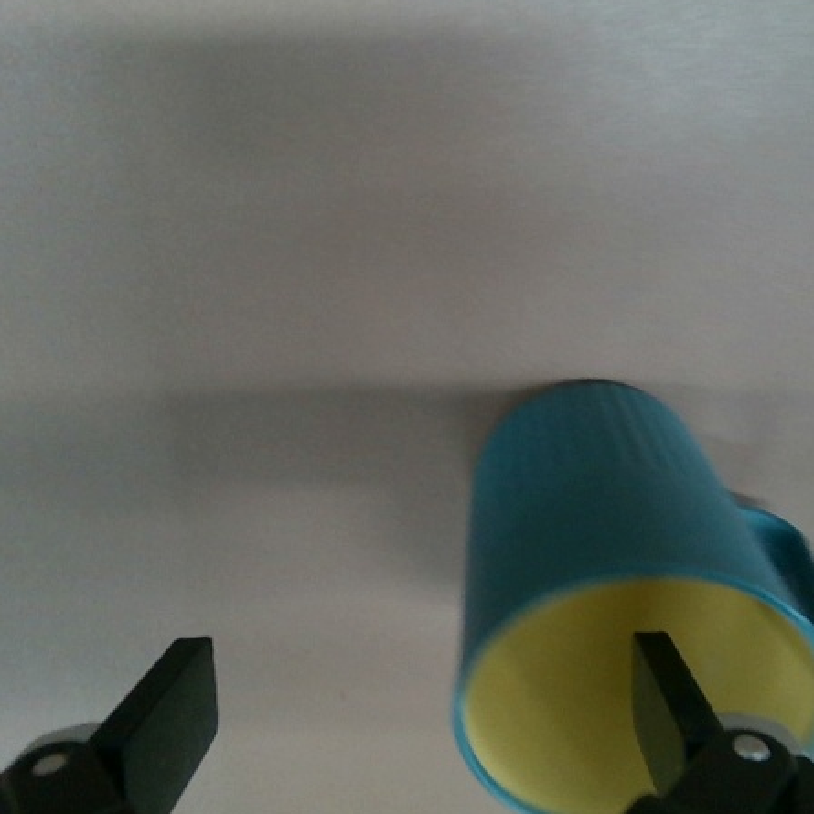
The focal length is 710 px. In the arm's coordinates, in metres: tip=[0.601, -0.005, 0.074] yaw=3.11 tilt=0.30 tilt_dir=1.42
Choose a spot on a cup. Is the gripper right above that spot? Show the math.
Cup: at (613, 551)
Spot straight below the gripper: (442, 486)
Gap right in the picture ≈ 0.039 m
Gap up in the picture ≈ 0.034 m, after correcting for the viewing angle (in raw pixels, the point is below the landing spot)
Picture right, in the arm's axes = (cos(yaw), sin(yaw)) = (cos(3.11), sin(3.11)) = (-1.000, 0.032)
Picture up, in the arm's axes = (-sin(yaw), cos(yaw)) = (-0.032, -1.000)
Move = gap right · picture right + gap up · picture up = 0.039 · (-1.000, 0.032) + 0.034 · (-0.032, -1.000) = (-0.040, -0.033) m
Target = tip + move = (0.601, -0.005) + (-0.040, -0.033) = (0.561, -0.038) m
Length of the move = √((-0.040)² + (-0.033)²) = 0.052 m
Lined up (within 0.02 m)? 0.052 ≥ 0.02, so no
